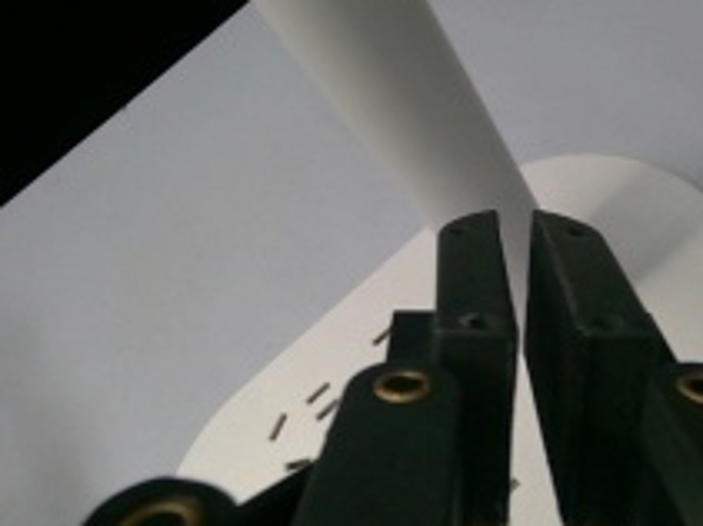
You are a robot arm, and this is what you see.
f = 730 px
Question: what is distance between pixel (691, 138) and pixel (268, 281)
(Unit: inches)
Answer: My estimate is 6.3 inches.

Question: Along the camera's viewing axis, how much farther is pixel (691, 138) than pixel (364, 21) (inches)?
Answer: Pixel (691, 138) is 4.6 inches farther back.

Question: Say the depth of pixel (178, 111). (Unit: inches)
Answer: 15.0 inches or so.

Question: How much is the distance from pixel (464, 258) to pixel (178, 111) (inches)?
Answer: It comes to 12.7 inches.

Question: So which is further, pixel (31, 497) or pixel (464, 258)?
Answer: Pixel (31, 497) is the more distant one.

Question: Camera-to-pixel (268, 281) range (inches)?
Answer: 11.2 inches.

Question: Is pixel (508, 364) less than 6 inches out from the lens? Reply YES or NO.
Answer: YES

